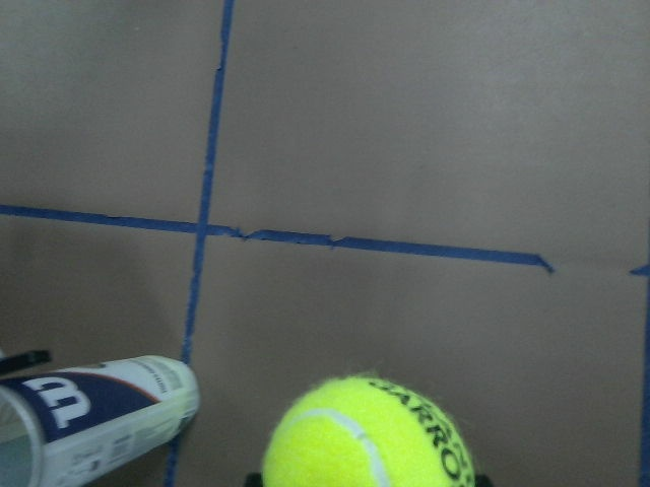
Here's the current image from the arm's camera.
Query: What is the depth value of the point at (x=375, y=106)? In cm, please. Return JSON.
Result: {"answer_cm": 43.9}
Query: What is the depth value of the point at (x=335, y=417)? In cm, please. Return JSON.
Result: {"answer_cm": 14.8}
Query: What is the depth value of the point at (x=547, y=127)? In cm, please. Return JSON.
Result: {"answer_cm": 41.1}
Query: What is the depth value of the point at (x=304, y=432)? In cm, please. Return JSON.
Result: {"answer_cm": 15.1}
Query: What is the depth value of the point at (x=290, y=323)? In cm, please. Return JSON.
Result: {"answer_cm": 43.0}
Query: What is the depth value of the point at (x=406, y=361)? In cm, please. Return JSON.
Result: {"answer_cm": 41.0}
